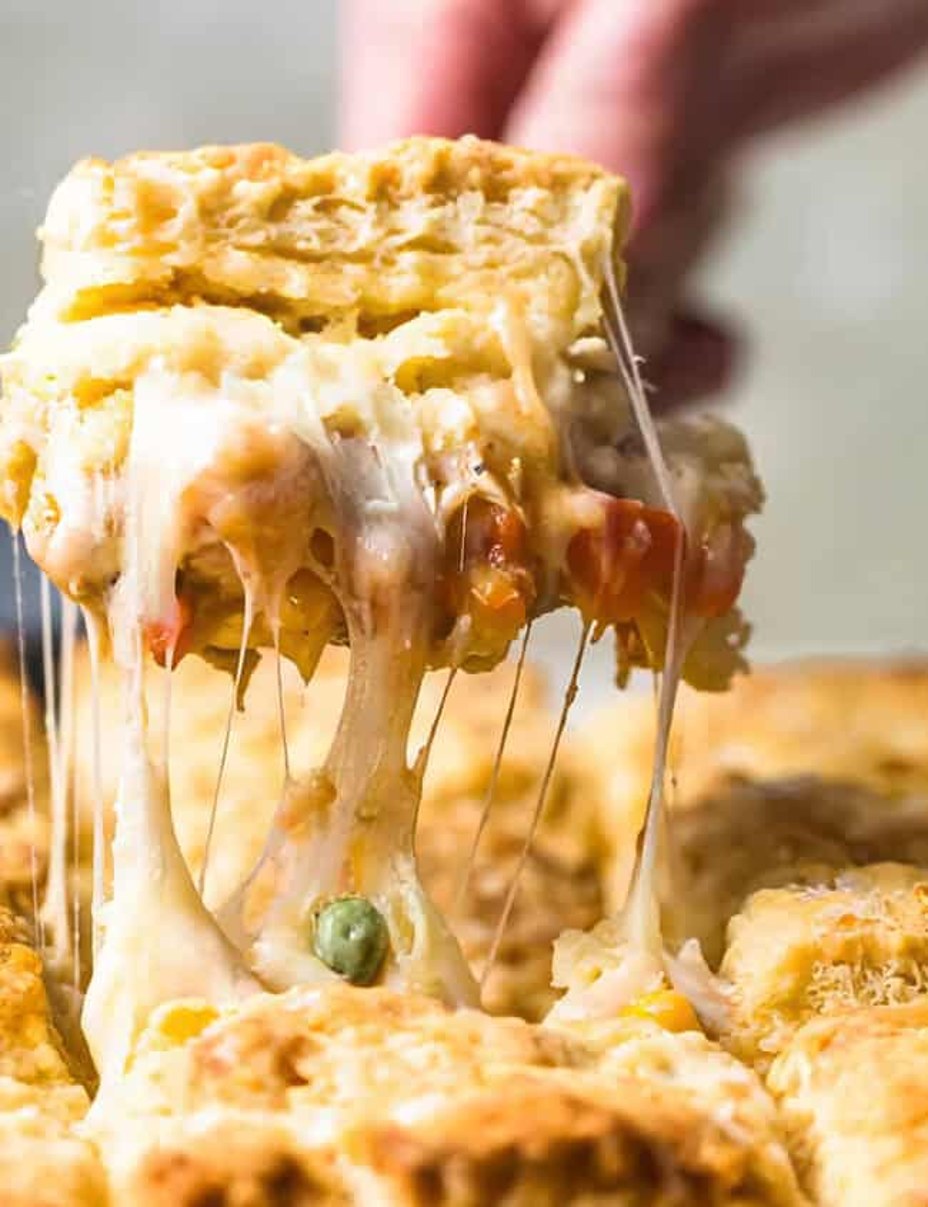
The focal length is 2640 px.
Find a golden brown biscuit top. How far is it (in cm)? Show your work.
Location: (333, 229)
Opposite edges: (42, 233), (620, 229)
Apparent size = sqrt((620 - 42)^2 + (233 - 229)^2) = 578 px
Real size: about 5.7 cm
Distance = focal length * real size / apparent size = 2640 * 5.7 / 578 = 26.0 cm
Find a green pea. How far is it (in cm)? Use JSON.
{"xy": [351, 939], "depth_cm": 24.5}
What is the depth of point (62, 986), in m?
0.257
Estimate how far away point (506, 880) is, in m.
0.309
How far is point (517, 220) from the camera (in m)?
0.266
